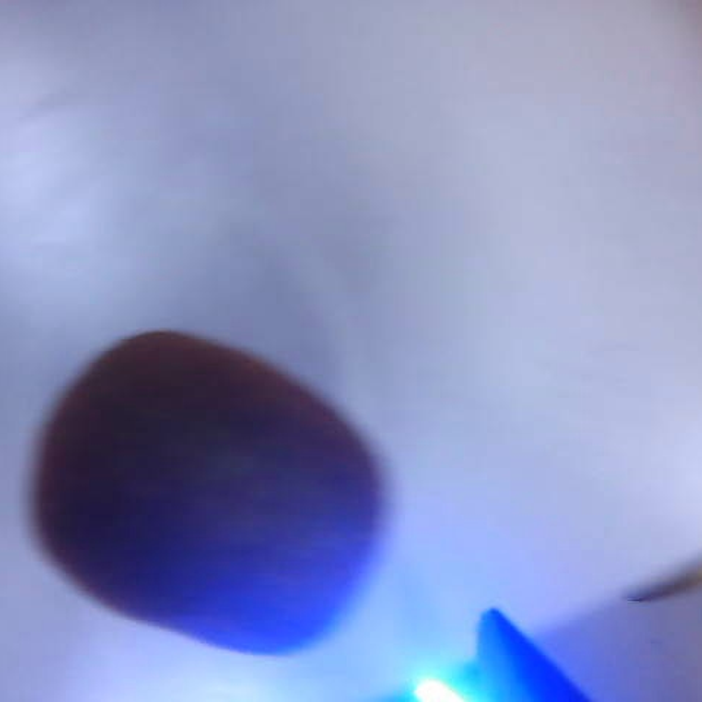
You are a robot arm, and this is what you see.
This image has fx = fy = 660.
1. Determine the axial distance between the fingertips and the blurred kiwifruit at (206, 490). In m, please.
0.064 meters ahead.
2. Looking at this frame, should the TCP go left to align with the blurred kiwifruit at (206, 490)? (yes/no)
Yes.
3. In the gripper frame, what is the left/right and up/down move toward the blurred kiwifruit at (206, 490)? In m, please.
Shift 0.012 meters left and 0.032 meters down.
